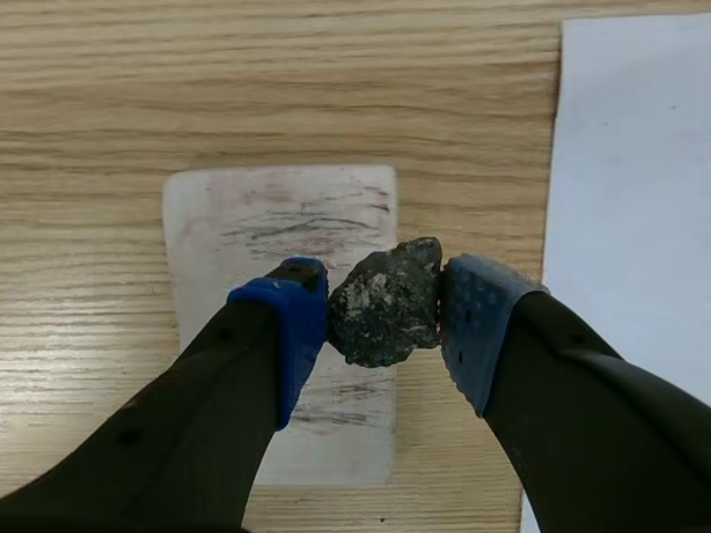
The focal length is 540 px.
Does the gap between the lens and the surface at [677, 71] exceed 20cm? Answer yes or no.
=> no
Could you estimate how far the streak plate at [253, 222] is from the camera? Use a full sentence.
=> The streak plate at [253, 222] appears at a camera distance of 14.3cm.
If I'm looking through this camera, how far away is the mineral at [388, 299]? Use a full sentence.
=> In this image, the depth of the mineral at [388, 299] is roughly 12.9cm.
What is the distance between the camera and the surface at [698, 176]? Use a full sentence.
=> The camera is separated from the surface at [698, 176] by 15.1cm.
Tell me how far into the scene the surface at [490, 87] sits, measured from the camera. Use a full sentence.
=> The camera's distance to the surface at [490, 87] comes out to 14.4cm.
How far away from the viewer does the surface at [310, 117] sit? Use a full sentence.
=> Measured from the camera, the surface at [310, 117] is 14.7cm away.
